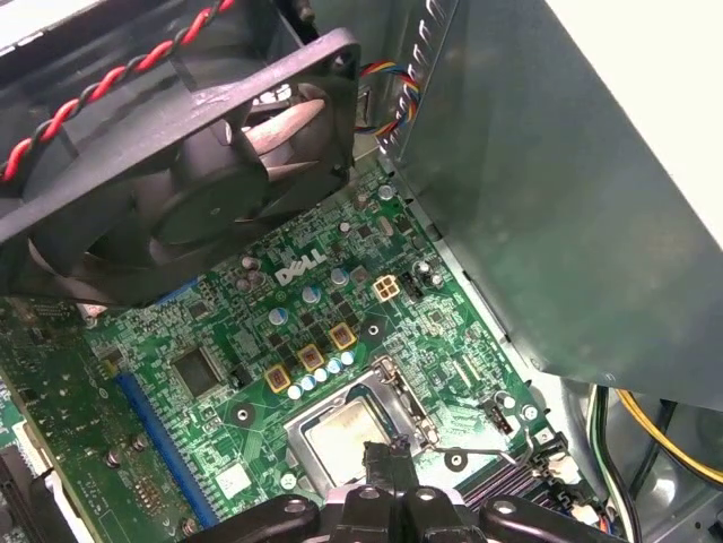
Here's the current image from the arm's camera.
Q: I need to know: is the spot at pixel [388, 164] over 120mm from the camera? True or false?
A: True
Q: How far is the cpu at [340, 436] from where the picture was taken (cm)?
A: Approx. 21.1cm
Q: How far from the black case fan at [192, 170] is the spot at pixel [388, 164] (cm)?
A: Approx. 14.6cm
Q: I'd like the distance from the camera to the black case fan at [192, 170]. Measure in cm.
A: Approx. 11.1cm
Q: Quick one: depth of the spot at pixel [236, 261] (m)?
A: Approx. 0.221m
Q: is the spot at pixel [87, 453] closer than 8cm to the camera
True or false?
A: False
